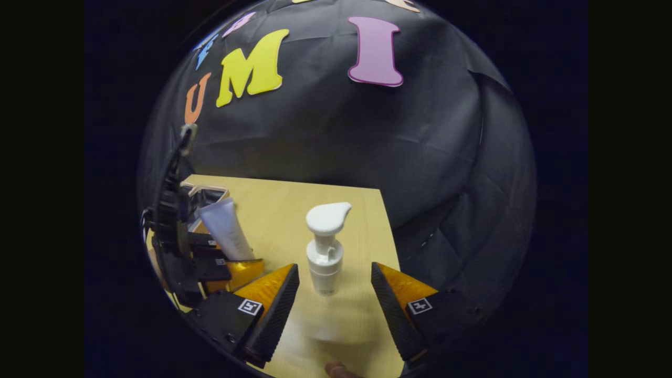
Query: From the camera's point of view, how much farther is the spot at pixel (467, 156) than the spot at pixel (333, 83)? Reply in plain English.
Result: The offset in depth of the spot at pixel (467, 156) relative to the spot at pixel (333, 83) is 107 millimetres.
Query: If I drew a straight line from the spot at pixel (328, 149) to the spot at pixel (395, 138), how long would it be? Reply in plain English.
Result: The vector from the spot at pixel (328, 149) to the spot at pixel (395, 138) has a length of 239 millimetres.
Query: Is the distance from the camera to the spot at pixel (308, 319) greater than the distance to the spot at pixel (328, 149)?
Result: No.
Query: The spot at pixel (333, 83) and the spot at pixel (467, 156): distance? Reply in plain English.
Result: In the real scene, the spot at pixel (333, 83) and the spot at pixel (467, 156) are separated by 601 millimetres, point to point.
